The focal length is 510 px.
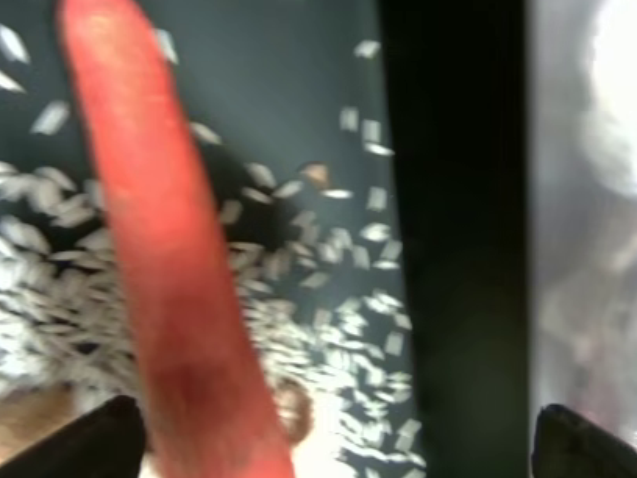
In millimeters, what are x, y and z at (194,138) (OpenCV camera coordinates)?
(-28, -22, 115)

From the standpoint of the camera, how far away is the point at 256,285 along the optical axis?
13.0 cm

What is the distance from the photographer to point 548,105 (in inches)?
6.42

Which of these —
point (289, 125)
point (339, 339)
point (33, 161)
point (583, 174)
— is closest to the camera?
point (33, 161)

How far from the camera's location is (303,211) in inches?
5.18

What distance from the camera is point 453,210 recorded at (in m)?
0.135

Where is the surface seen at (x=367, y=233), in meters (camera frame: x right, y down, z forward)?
(0.014, -0.001, 0.143)

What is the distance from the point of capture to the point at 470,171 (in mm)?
129

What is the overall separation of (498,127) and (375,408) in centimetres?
9.2

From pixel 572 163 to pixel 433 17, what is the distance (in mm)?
81

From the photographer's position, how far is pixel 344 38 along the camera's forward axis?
0.127 m

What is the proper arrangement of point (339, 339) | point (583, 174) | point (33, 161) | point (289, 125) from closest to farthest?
point (33, 161) → point (289, 125) → point (339, 339) → point (583, 174)

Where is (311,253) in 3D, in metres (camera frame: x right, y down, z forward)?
(-0.002, 0.004, 0.136)

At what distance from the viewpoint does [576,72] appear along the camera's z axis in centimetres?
16.0

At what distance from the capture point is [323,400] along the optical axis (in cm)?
14.7

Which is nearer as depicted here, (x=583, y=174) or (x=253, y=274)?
(x=253, y=274)

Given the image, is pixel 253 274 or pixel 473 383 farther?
pixel 473 383

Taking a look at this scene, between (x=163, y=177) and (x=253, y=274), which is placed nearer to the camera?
(x=163, y=177)

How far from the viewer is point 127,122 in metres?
0.103

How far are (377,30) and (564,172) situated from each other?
87 millimetres

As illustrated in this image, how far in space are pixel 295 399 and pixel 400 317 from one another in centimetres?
4.0

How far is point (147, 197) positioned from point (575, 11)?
139mm

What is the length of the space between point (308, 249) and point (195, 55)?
0.054 meters
